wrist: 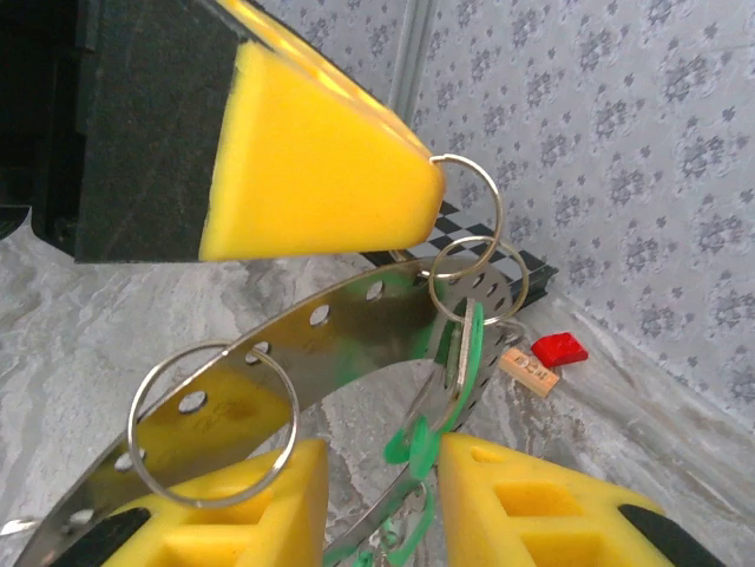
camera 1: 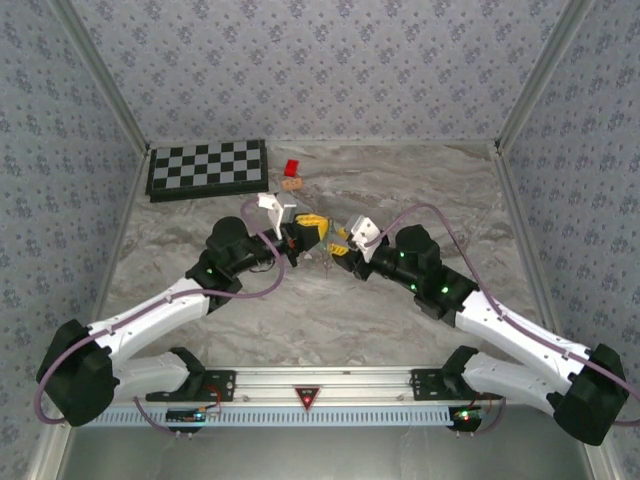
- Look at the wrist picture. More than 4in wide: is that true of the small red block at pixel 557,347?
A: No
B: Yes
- A: No
